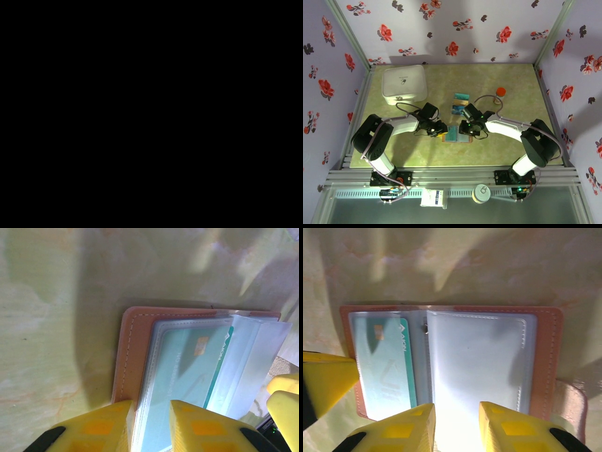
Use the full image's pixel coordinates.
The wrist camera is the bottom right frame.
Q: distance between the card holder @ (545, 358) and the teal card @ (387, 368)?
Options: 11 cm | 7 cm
11 cm
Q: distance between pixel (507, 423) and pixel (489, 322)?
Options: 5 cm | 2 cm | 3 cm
5 cm
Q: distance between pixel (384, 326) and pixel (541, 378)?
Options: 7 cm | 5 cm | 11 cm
11 cm
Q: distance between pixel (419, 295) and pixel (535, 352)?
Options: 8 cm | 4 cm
8 cm
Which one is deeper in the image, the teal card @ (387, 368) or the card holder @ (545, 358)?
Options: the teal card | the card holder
the teal card
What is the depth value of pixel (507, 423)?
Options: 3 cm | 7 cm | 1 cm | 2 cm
7 cm
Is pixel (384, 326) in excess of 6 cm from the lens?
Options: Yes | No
Yes
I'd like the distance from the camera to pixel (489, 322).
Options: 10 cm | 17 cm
10 cm
